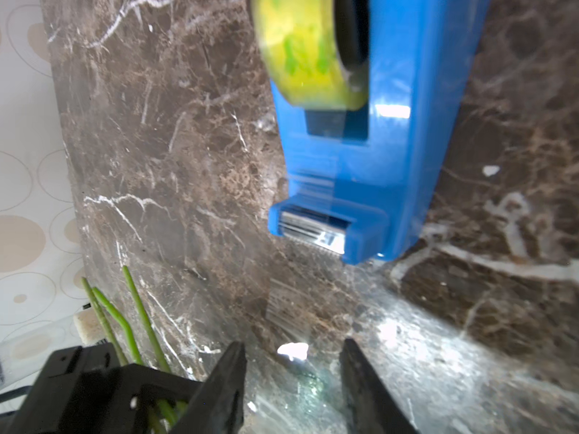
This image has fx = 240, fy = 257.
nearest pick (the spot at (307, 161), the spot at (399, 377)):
spot at (307, 161)
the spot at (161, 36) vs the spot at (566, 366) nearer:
spot at (566, 366)
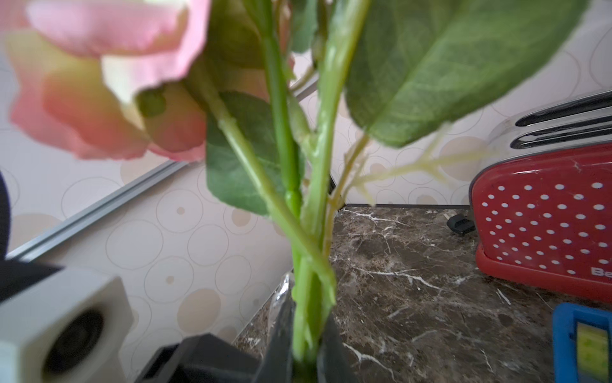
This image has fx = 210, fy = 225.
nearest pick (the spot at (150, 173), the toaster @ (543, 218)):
toaster @ (543, 218)
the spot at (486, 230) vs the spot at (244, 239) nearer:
spot at (486, 230)
